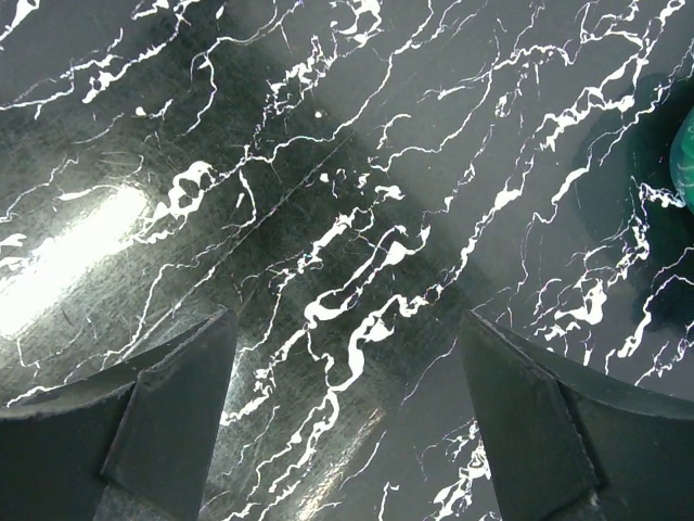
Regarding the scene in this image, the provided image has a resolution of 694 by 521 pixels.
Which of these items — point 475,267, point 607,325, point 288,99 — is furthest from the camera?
point 607,325

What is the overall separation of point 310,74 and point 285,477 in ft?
0.99

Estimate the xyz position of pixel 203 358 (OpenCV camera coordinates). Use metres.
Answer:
(-0.040, 0.025, 0.115)

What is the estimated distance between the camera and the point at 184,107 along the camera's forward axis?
0.30 m

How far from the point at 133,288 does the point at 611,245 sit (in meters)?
0.40

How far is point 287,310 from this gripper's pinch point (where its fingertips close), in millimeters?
169

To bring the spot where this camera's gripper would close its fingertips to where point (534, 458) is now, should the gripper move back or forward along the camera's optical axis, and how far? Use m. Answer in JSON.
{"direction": "back", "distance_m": 0.059}

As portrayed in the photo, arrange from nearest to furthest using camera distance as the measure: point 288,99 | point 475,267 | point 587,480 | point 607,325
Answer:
point 587,480, point 288,99, point 475,267, point 607,325

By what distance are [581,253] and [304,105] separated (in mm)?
270

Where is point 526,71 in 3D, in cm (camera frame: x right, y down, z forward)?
(15.5, -17.1, 37.2)

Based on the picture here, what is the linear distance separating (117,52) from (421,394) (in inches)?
13.16

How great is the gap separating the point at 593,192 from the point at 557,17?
0.16 m

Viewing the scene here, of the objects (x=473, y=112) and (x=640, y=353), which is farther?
(x=640, y=353)

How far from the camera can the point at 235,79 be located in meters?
0.31

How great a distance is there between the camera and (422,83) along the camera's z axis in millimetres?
347

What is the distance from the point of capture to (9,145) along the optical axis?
0.905ft

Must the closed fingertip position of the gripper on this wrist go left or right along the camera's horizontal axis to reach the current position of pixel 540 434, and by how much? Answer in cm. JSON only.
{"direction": "right", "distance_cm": 4.1}

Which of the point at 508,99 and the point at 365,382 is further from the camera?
the point at 508,99

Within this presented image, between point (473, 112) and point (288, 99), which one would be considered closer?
point (288, 99)

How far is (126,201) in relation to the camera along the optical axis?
0.29 metres

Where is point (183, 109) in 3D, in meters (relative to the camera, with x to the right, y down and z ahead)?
(-0.120, -0.112, 0.302)

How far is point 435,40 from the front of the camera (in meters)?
0.35

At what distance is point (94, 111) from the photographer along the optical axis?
11.36 inches

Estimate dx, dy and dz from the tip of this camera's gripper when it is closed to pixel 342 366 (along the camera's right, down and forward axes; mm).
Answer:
(-5, 56, 170)

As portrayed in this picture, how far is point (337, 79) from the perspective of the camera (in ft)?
1.08

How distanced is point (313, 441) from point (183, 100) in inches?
10.41

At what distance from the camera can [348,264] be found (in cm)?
32.4
